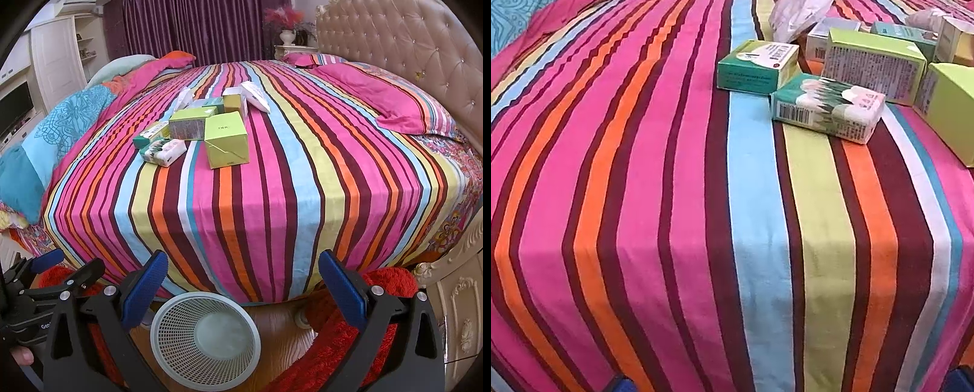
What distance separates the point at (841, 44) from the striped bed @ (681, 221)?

19.0 cm

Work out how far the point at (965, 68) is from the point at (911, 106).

6.0 cm

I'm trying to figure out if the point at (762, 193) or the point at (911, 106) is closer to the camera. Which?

the point at (762, 193)

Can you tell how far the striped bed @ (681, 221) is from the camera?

21.3 cm

